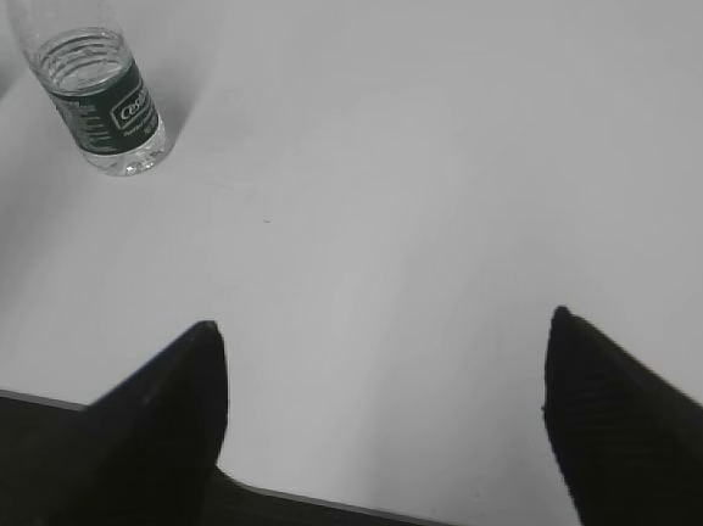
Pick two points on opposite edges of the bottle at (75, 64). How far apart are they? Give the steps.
Real size ≈ 5.5 cm
Edge pixels: (39, 83), (124, 40)
Size in pixels = sqrt((124 - 39)^2 + (83 - 40)^2) = 95 px
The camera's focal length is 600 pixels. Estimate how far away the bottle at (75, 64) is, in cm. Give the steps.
Depth = focal length * real size / size in pixels = 600 * 5.5 / 95 = 34.7 cm
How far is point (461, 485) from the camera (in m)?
0.308
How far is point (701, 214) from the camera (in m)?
0.406
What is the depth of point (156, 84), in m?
0.486
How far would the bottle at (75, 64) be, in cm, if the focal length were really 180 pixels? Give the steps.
Depth = focal length * real size / size in pixels = 180 * 5.5 / 95 = 10.4 cm
